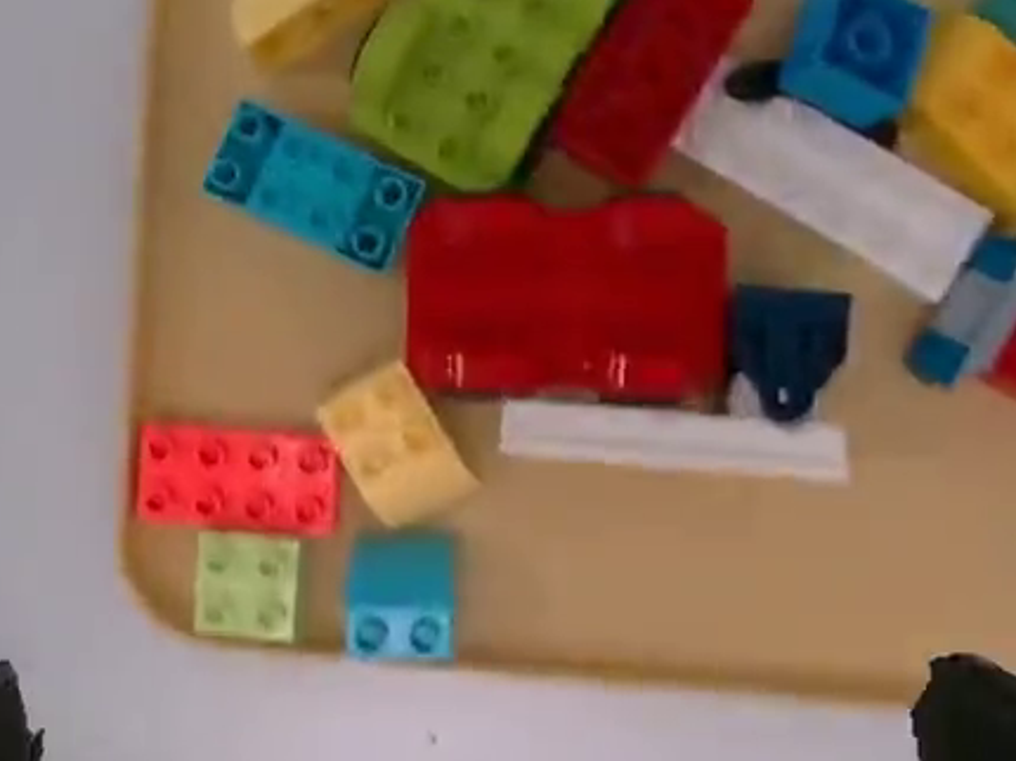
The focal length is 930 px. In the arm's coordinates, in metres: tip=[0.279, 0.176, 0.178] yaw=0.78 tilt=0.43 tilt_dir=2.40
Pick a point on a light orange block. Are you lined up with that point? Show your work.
Light orange block: pixel (395, 443)
Where the gripper would land: (493, 465)
Error right in the image ≈ -0.030 m
Error up in the image ≈ 0.009 m
Image right, in the arm's axes = (cos(yaw), sin(yaw)) = (cos(0.78), sin(0.78)) = (0.711, 0.703)
Image up, in the arm's axes = (-sin(yaw), cos(yaw)) = (-0.703, 0.711)
Move = error right × image right + error up × image up = -0.030 × (0.711, 0.703) + 0.009 × (-0.703, 0.711) = (-0.028, -0.015) m
New position = tip + move = (0.279, 0.176) + (-0.028, -0.015) = (0.251, 0.161) m
Length of the move = √((-0.028)² + (-0.015)²) = 0.032 m
Lined up (within 0.02 m)? 0.032 ≥ 0.02, so no
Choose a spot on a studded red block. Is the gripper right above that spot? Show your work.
Studded red block: pixel (237, 478)
Where the gripper would land: (493, 465)
Error right in the image ≈ -0.081 m
Error up in the image ≈ -0.003 m
Image right, in the arm's axes = (cos(yaw), sin(yaw)) = (cos(0.78), sin(0.78)) = (0.711, 0.703)
Image up, in the arm's axes = (-sin(yaw), cos(yaw)) = (-0.703, 0.711)
Move = error right × image right + error up × image up = -0.081 × (0.711, 0.703) + (-0.003) × (-0.703, 0.711) = (-0.055, -0.059) m
New position = tip + move = (0.279, 0.176) + (-0.055, -0.059) = (0.224, 0.117) m
Length of the move = √((-0.055)² + (-0.059)²) = 0.081 m
Lined up (within 0.02 m)? 0.081 ≥ 0.02, so no
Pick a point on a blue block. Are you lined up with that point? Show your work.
Blue block: pixel (856, 43)
Where the gripper would land: (493, 465)
Error right in the image ≈ 0.105 m
Error up in the image ≈ 0.125 m
Image right, in the arm's axes = (cos(yaw), sin(yaw)) = (cos(0.78), sin(0.78)) = (0.711, 0.703)
Image up, in the arm's axes = (-sin(yaw), cos(yaw)) = (-0.703, 0.711)
Move = error right × image right + error up × image up = 0.105 × (0.711, 0.703) + 0.125 × (-0.703, 0.711) = (-0.013, 0.163) m
New position = tip + move = (0.279, 0.176) + (-0.013, 0.163) = (0.266, 0.339) m
Length of the move = √((-0.013)² + 0.163²) = 0.164 m
Lined up (within 0.02 m)? 0.164 ≥ 0.02, so no
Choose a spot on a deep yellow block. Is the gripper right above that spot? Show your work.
Deep yellow block: pixel (998, 114)
Where the gripper would land: (493, 465)
Error right in the image ≈ 0.150 m
Error up in the image ≈ 0.106 m
Image right, in the arm's axes = (cos(yaw), sin(yaw)) = (cos(0.78), sin(0.78)) = (0.711, 0.703)
Image up, in the arm's axes = (-sin(yaw), cos(yaw)) = (-0.703, 0.711)
Move = error right × image right + error up × image up = 0.150 × (0.711, 0.703) + 0.106 × (-0.703, 0.711) = (0.032, 0.181) m
New position = tip + move = (0.279, 0.176) + (0.032, 0.181) = (0.311, 0.357) m
Length of the move = √(0.032² + 0.181²) = 0.184 m
Lined up (within 0.02 m)? 0.184 ≥ 0.02, so no
